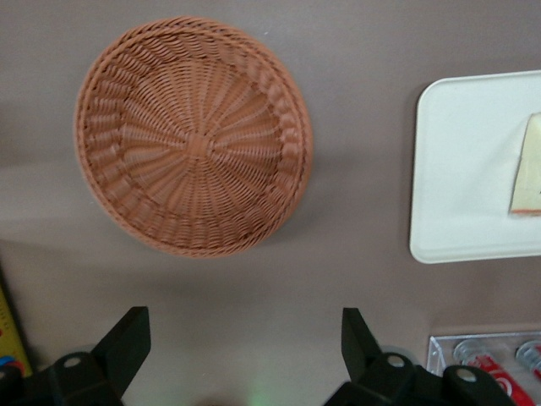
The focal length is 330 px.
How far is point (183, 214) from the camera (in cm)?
47.4
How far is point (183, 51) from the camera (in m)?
0.39
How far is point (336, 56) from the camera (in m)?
0.42
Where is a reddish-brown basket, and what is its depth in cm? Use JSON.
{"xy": [193, 136], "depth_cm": 43.7}
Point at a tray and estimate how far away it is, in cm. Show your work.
Pixel: (461, 168)
Edges: (475, 76), (475, 260)
Apparent span = 260 - 76 = 184 px
True span ≈ 26.9 cm
Distance from the camera = focal length · true span / apparent span = 330 · 26.9 / 184 = 48.2 cm
